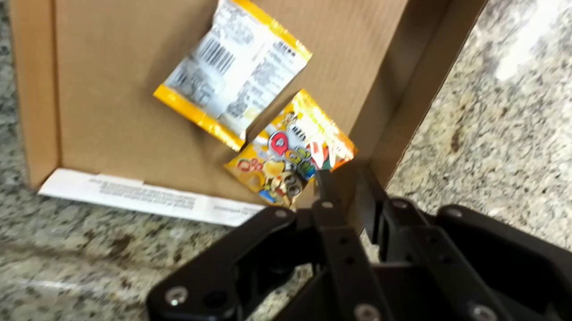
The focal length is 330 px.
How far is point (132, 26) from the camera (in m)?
0.272
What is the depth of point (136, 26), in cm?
27.2
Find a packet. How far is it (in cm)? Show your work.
Location: (227, 80)
Edge pixels: (197, 124), (272, 18)
Size in the image = √((272 - 197)² + (124 - 18)²) = 130 px
True size ≈ 11.1 cm
Depth = focal length · true size / size in the image = 330 · 11.1 / 130 = 28.2 cm
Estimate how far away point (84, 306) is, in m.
0.271
